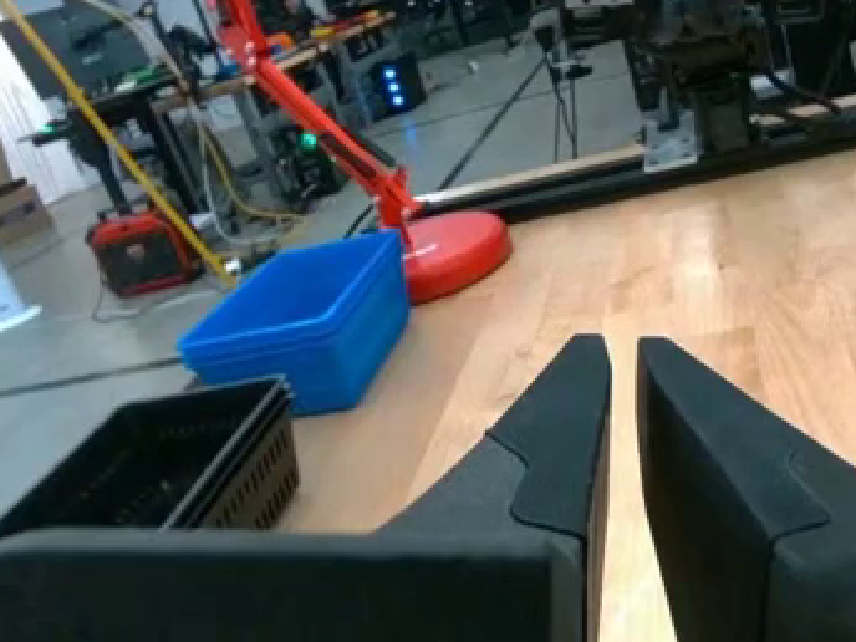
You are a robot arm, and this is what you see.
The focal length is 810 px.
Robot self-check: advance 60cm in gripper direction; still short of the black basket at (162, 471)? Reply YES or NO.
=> NO
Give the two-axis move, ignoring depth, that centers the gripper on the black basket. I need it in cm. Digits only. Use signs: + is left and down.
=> (23.1, 22.8)
